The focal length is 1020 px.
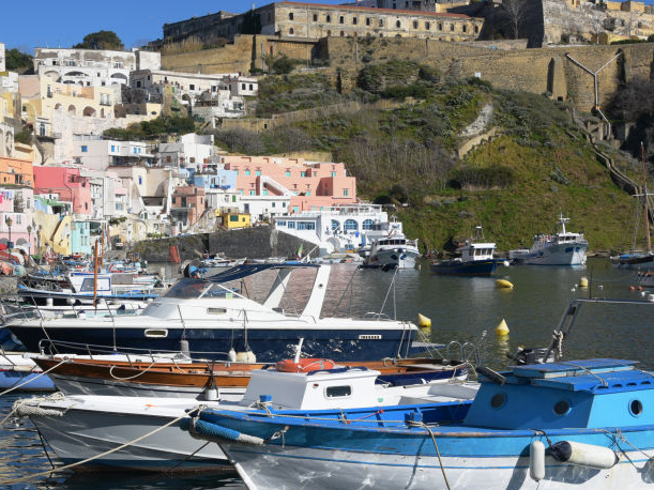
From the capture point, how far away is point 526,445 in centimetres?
1167

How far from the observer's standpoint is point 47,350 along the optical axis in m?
20.3

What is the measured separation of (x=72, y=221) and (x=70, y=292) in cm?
4009

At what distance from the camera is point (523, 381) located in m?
12.8

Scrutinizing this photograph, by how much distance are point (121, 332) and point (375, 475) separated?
9140 millimetres

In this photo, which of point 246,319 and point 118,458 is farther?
point 246,319

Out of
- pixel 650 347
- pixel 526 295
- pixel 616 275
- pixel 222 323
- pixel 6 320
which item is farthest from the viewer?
pixel 616 275

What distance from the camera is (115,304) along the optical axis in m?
27.3

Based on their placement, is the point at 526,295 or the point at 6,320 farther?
the point at 526,295

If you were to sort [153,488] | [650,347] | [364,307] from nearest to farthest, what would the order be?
[153,488]
[650,347]
[364,307]

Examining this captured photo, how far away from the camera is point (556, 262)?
256 ft

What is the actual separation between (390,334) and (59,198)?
54.8 m

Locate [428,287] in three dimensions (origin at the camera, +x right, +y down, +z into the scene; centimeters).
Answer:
(575, 241, 5795)

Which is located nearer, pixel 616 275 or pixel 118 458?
pixel 118 458

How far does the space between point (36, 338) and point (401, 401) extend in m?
9.16

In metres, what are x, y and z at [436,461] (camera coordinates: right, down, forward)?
(1.22, 2.43, 11.41)

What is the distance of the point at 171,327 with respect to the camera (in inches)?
759

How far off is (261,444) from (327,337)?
8.65 meters

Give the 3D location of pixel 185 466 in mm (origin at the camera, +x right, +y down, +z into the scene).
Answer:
(-2000, 3144, 14284)

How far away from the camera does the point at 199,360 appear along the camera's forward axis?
1902cm

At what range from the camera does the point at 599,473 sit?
12.1 m

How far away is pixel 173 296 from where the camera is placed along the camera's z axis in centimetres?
2021

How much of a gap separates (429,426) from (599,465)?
6.60ft
